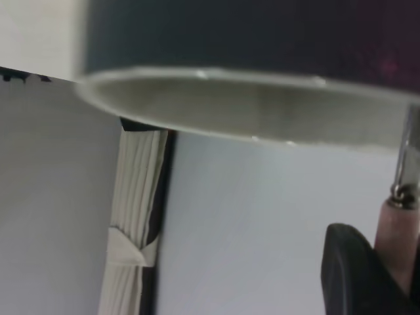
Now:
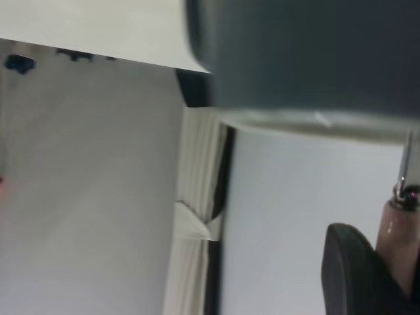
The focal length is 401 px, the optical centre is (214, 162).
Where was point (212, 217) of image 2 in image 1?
[148, 242]
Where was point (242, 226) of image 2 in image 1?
[177, 250]
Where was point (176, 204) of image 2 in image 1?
[110, 229]
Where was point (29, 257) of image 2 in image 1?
out of view
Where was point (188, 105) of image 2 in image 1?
[125, 129]
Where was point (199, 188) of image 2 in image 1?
[134, 213]
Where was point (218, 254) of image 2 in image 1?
[153, 279]
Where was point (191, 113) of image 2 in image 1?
[129, 137]
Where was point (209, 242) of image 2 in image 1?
[143, 268]
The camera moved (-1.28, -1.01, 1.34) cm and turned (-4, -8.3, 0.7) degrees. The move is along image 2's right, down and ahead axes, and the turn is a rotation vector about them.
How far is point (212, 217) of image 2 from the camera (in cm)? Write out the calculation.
Match in image 1: (148, 242)
Lens distortion: small
Corrected for the turn = (148, 242) rotated by (4, 8.3, -0.7) degrees = (208, 213)
Shift in x = 208 − 212 = -4 px, too small to triangulate
Depth by eye ≈ 113.6 cm
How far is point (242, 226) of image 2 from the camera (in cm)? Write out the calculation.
Match in image 1: (177, 250)
Lens distortion: small
Corrected for the turn = (177, 250) rotated by (4, 8.3, -0.7) degrees = (236, 221)
Shift in x = 236 − 242 = -6 px, too small to triangulate
Depth by eye ≈ 103.2 cm
